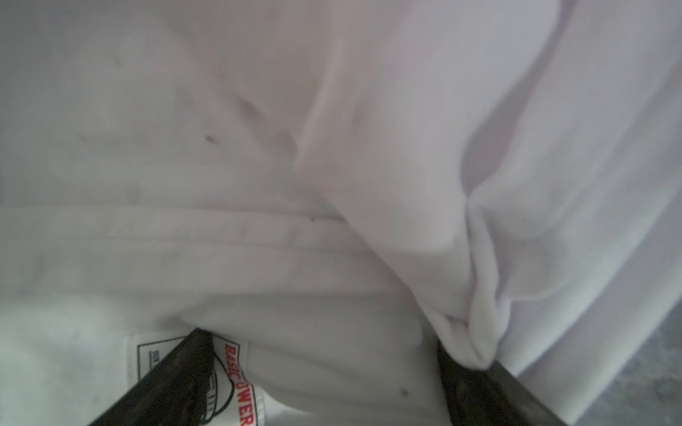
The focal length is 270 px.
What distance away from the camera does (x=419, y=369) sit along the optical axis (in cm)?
10.0

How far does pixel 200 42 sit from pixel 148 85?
0.019 metres

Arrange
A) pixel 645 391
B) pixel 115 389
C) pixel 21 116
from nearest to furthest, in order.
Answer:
pixel 21 116
pixel 115 389
pixel 645 391

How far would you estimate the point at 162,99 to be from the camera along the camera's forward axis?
0.076 metres

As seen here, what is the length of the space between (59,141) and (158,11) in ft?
0.154

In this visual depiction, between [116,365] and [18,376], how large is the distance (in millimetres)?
32

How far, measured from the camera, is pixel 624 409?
0.117m

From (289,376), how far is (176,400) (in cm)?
3.5

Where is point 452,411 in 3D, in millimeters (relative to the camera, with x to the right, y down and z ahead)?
(34, 56, 91)

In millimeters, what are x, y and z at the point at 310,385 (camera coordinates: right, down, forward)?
(-11, 55, 98)

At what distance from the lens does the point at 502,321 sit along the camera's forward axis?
0.097 m

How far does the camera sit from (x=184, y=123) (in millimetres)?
79

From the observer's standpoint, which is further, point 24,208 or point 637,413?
point 637,413

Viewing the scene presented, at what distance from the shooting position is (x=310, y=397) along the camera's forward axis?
99 millimetres

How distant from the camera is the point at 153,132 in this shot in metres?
0.078

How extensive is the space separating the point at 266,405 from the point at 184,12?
0.121 metres

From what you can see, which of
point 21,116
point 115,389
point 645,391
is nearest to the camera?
point 21,116

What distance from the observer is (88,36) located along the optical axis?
6.8 centimetres

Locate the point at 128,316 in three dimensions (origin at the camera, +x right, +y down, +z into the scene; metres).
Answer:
(-0.071, 0.032, 0.090)

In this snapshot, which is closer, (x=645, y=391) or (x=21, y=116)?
(x=21, y=116)

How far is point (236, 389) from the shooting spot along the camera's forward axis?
9.8cm

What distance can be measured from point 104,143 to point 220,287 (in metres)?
0.054
